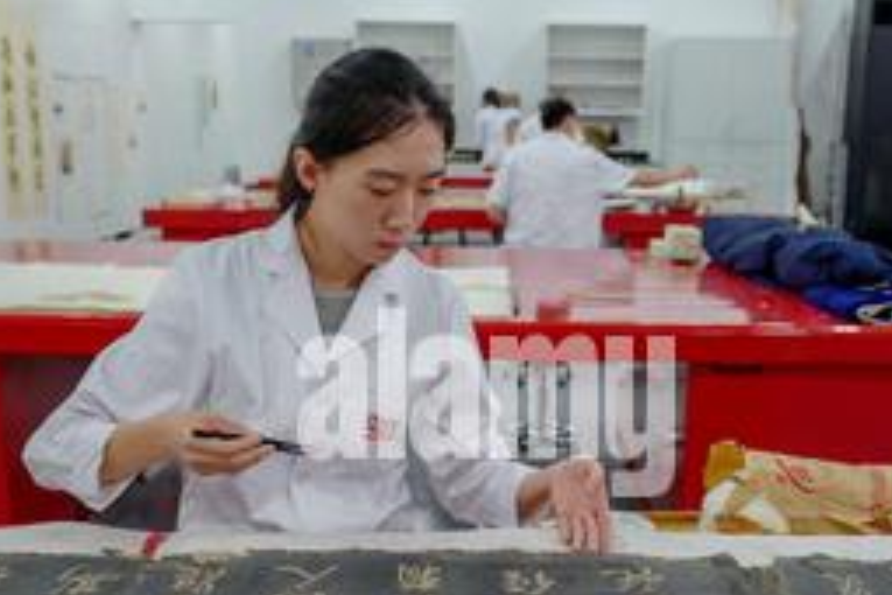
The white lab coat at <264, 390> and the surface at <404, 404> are 0.5 ft apart.
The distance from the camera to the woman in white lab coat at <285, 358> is 6.7 ft.
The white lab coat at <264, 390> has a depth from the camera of 6.8 ft.
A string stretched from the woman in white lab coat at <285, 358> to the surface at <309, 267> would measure 0.4 ft.
